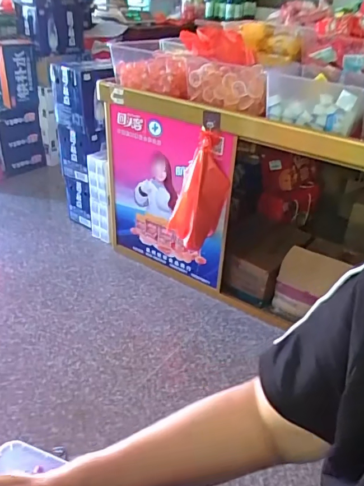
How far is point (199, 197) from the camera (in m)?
1.377
